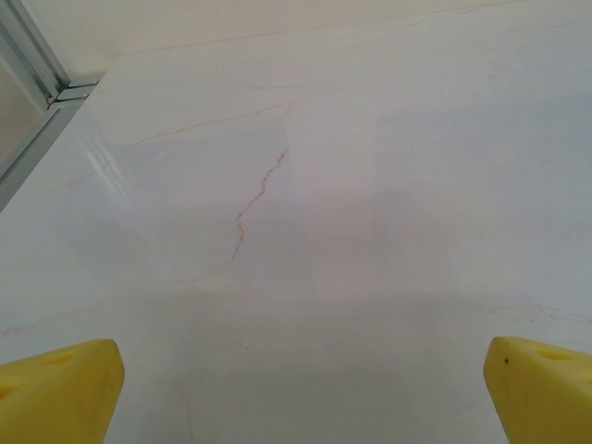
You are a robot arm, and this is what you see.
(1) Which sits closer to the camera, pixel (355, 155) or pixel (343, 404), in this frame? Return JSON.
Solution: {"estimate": "pixel (343, 404)"}
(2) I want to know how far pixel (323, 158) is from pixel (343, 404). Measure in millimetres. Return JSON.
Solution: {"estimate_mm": 157}
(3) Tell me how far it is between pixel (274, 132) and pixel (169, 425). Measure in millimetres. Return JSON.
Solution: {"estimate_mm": 203}
